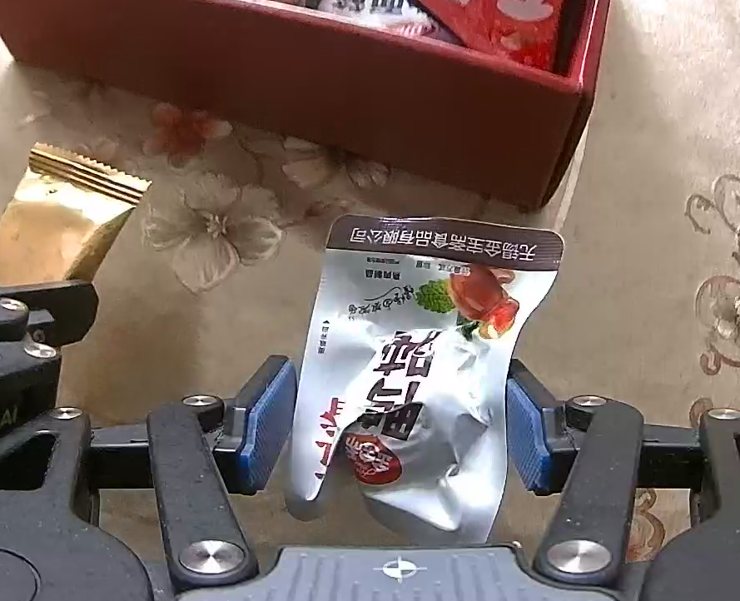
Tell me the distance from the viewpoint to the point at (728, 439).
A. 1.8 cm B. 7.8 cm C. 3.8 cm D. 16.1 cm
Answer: B.
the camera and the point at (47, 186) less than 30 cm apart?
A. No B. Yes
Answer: B.
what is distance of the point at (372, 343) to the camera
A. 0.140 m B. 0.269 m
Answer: A.
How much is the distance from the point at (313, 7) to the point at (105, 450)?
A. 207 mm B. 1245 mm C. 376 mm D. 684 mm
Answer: A.
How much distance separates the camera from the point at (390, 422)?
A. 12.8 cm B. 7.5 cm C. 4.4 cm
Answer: A.
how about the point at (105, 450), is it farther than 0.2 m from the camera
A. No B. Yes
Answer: A.
